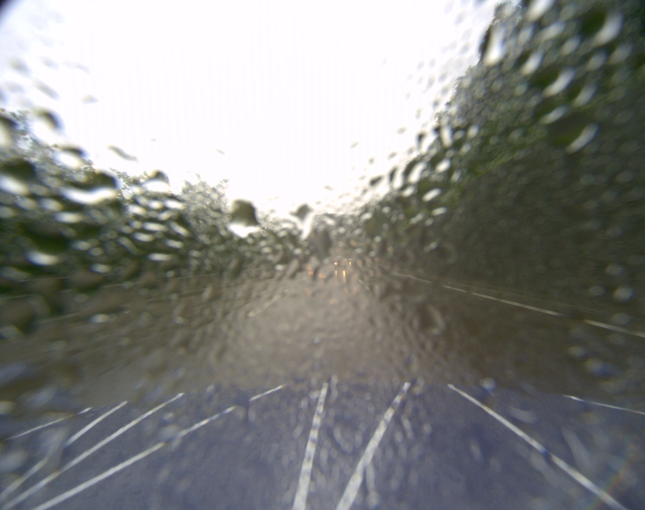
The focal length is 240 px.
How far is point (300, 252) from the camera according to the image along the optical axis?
5590cm

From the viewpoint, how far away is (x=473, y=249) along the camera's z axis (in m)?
13.0

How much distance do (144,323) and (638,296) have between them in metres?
12.6

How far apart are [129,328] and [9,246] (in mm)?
12279

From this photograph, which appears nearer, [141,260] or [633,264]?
[633,264]

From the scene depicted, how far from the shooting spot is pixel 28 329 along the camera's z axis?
638 centimetres

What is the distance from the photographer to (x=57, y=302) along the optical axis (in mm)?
7154

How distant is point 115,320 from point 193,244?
36.0 feet

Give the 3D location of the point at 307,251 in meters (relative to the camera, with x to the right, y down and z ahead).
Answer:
(-3.40, -0.79, 57.51)

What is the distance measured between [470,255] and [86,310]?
54.8ft

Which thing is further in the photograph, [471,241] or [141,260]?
[141,260]

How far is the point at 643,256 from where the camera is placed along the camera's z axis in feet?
18.5

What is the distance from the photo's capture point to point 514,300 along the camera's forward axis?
8329 millimetres

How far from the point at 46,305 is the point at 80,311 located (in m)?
0.87

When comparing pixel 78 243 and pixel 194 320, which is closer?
pixel 194 320

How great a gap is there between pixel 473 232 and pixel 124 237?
75.3ft

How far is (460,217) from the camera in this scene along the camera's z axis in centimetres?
1558

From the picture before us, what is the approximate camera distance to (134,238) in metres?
18.3

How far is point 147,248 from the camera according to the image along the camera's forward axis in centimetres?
1792

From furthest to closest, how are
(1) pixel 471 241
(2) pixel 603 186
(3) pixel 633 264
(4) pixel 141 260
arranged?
(4) pixel 141 260
(1) pixel 471 241
(2) pixel 603 186
(3) pixel 633 264

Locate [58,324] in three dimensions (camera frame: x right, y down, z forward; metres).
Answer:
(-7.22, 1.91, 6.70)

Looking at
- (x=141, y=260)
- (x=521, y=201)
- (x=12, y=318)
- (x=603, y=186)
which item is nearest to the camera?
(x=12, y=318)

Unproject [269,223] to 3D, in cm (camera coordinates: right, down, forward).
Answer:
(-1544, -914, 7166)
